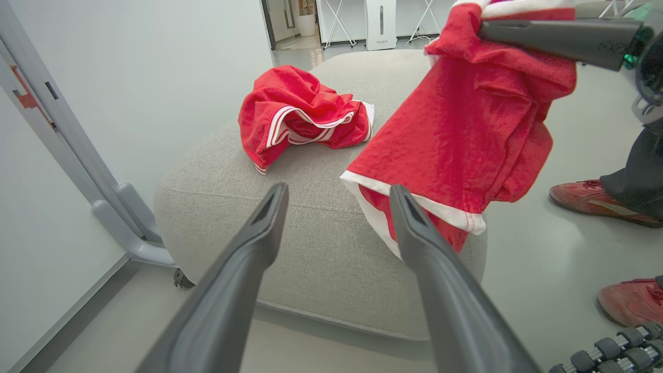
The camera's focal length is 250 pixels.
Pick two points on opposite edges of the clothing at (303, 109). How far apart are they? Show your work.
Actual size ≈ 18.9 cm
Opposite edges: (240, 129), (351, 94)
Size in pixels = √((351 − 240)² + (129 − 94)²) = 116 px
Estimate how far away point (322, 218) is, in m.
0.33
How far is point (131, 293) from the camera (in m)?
0.62
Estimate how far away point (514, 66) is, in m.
0.15
